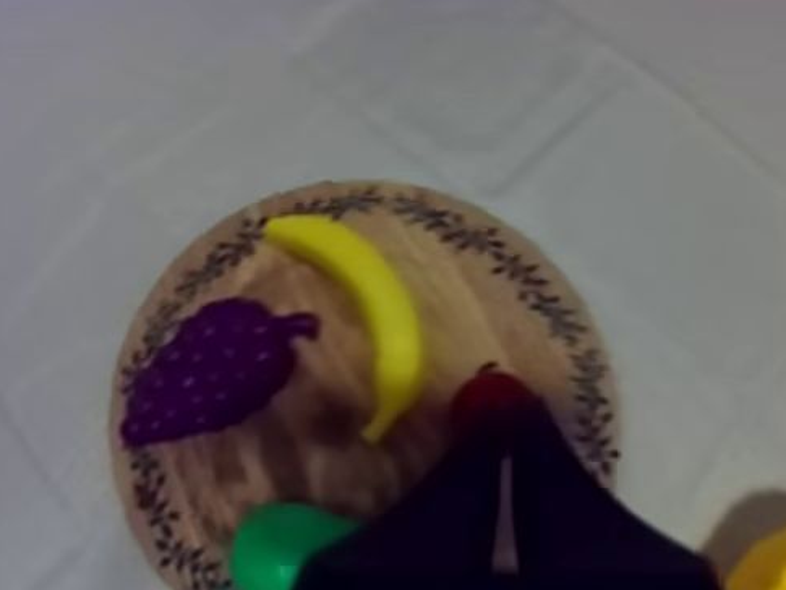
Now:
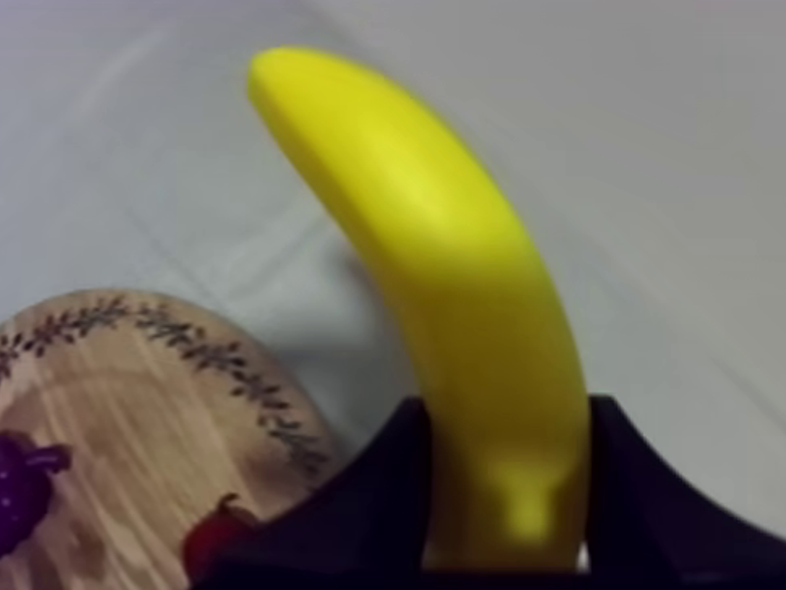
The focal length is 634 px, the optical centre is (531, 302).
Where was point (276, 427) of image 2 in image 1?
[536, 301]
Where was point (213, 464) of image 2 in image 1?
[473, 335]
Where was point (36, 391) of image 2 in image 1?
[281, 269]
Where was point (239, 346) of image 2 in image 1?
[497, 231]
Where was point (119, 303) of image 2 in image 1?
[372, 193]
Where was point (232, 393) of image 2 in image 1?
[493, 271]
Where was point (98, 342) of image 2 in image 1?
[352, 225]
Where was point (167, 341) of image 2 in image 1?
[425, 225]
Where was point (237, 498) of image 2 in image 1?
[497, 366]
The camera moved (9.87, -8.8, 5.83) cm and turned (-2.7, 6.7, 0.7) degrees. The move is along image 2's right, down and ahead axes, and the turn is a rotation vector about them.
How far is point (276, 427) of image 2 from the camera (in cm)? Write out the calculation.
Match in image 1: (536, 301)
Lens distortion: too large to triangulate
Depth ~ 32.3 cm
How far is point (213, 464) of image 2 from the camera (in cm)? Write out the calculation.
Match in image 1: (473, 335)
Lens distortion: too large to triangulate
Depth ~ 31.1 cm
